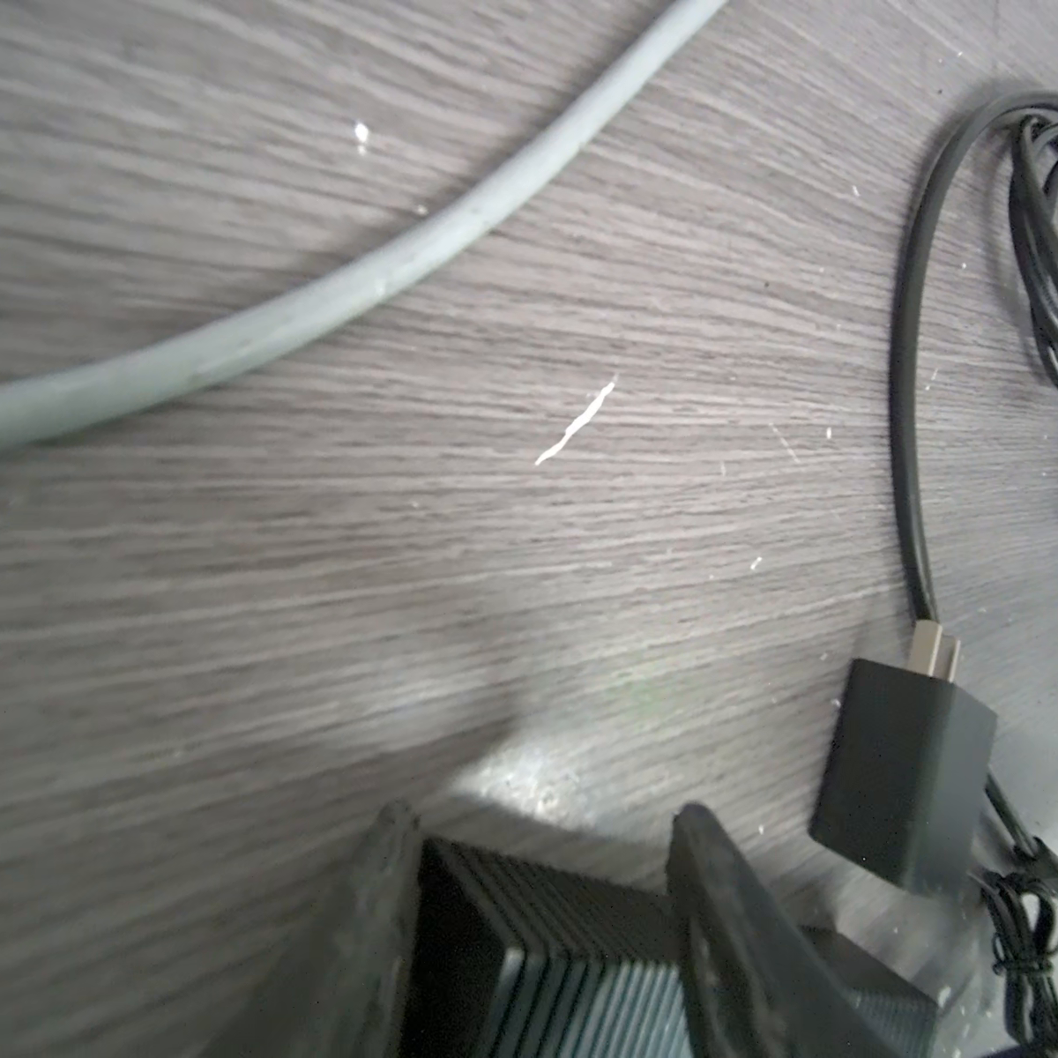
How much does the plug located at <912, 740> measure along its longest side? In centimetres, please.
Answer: 6.7
